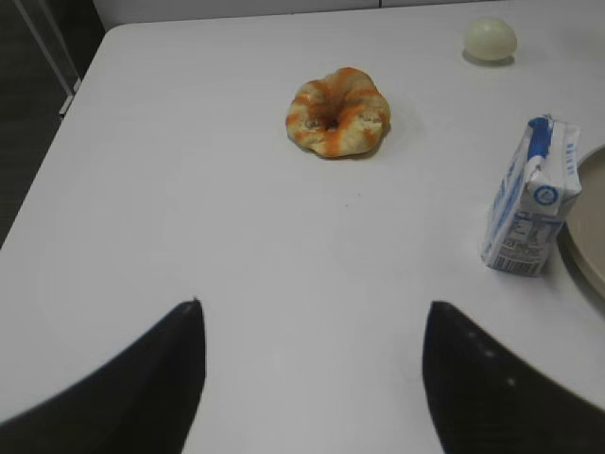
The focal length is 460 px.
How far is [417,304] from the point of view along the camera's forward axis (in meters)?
0.353

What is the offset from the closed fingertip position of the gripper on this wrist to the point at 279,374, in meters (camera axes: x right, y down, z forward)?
(-0.020, 0.078, 0.200)

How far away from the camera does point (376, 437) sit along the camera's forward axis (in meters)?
0.295

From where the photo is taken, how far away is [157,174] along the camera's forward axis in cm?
43.9

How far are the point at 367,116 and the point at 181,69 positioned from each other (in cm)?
24.6

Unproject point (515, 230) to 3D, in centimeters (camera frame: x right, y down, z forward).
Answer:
(15.0, 1.2, 33.4)

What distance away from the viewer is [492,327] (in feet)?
1.121

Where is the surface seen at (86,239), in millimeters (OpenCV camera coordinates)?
(-183, 22, 391)

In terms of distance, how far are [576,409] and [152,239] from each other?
0.361 m

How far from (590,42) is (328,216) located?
1.427 ft

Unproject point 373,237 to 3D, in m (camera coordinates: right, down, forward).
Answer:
(0.058, 0.021, 0.392)

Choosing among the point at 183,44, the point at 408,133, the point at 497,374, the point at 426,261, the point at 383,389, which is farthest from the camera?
the point at 183,44

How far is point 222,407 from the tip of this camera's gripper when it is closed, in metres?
0.217

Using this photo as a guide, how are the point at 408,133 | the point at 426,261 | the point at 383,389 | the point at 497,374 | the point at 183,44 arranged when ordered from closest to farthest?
1. the point at 497,374
2. the point at 383,389
3. the point at 426,261
4. the point at 408,133
5. the point at 183,44

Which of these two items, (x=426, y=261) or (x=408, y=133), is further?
(x=408, y=133)

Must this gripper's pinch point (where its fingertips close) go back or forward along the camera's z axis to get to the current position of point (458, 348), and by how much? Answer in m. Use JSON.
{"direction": "back", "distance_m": 0.025}

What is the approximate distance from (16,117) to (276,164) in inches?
55.55

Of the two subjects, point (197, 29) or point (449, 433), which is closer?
point (449, 433)

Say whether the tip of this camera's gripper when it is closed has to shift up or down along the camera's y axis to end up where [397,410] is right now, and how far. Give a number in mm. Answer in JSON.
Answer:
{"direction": "down", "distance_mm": 96}

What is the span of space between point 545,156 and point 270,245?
0.214m

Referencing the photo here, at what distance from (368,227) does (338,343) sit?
0.357 ft

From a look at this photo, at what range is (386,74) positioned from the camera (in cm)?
53.9

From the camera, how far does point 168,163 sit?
0.449 metres

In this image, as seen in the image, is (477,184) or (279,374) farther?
(477,184)

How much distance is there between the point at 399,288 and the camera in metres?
0.361

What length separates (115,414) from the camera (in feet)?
0.233

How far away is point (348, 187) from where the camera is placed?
428mm
